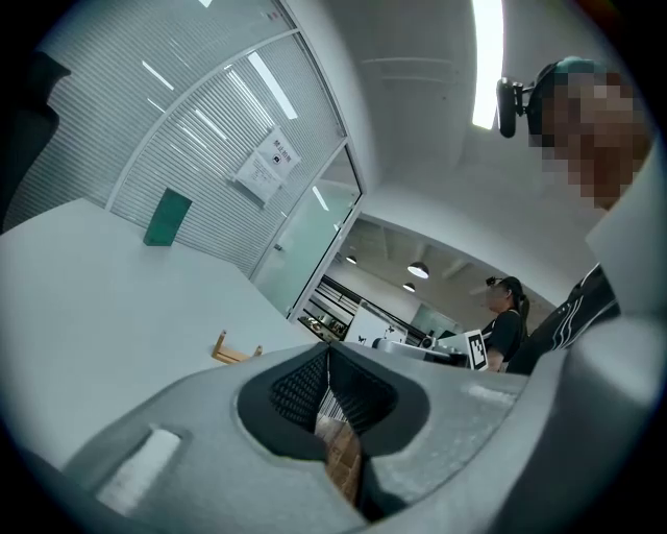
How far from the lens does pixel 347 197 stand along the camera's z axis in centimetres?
225.7

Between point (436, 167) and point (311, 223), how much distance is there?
234.5cm

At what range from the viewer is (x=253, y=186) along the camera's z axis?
3.189 feet

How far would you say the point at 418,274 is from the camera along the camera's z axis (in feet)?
11.215

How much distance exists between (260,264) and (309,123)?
1.287 metres

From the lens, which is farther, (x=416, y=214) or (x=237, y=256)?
(x=416, y=214)

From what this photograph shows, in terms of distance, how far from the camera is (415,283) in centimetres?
492.5

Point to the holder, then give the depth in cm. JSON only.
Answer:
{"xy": [235, 355], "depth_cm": 32.2}

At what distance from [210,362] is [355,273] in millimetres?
5410

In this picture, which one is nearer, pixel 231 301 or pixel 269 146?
pixel 231 301

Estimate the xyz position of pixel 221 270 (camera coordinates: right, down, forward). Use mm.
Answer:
(-649, 36, 815)

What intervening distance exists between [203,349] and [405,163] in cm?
332.1

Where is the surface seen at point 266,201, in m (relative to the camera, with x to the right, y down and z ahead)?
(-0.507, -0.486, 1.118)

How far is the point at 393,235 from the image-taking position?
4.503 metres

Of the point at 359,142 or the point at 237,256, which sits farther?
the point at 359,142

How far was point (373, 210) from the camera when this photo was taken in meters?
2.306

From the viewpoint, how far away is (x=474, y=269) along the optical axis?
341.4cm

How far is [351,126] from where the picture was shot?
138.2 cm
